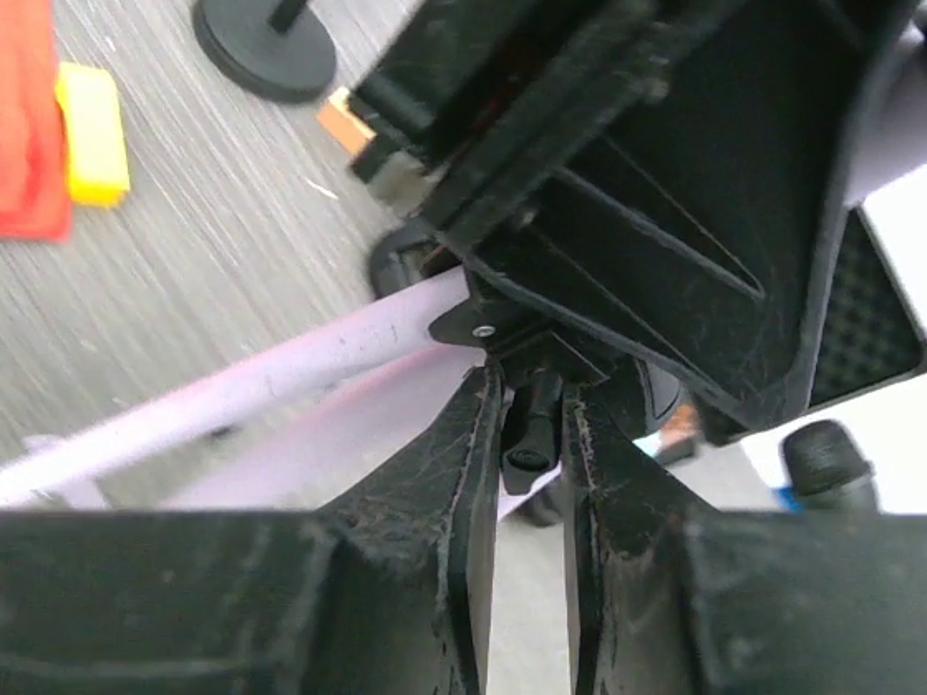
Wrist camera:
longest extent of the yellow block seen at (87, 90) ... 3.1 in
